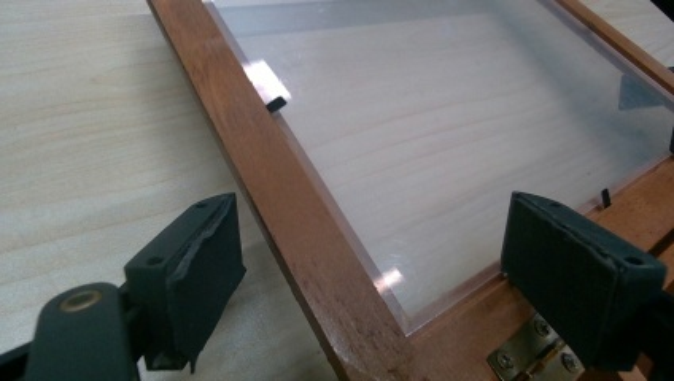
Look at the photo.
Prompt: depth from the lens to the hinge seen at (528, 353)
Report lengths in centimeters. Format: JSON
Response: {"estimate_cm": 7.8}

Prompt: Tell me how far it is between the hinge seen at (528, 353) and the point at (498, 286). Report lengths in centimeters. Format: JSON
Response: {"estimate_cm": 1.6}

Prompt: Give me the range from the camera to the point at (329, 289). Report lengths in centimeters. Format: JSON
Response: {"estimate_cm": 7.6}

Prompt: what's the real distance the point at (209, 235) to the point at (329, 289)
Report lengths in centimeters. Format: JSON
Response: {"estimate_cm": 2.8}

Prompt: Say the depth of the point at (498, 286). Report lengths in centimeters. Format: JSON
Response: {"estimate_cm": 8.8}

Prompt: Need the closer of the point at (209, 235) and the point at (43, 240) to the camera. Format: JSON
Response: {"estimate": "point at (209, 235)"}

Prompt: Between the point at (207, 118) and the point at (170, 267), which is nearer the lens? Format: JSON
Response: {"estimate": "point at (170, 267)"}

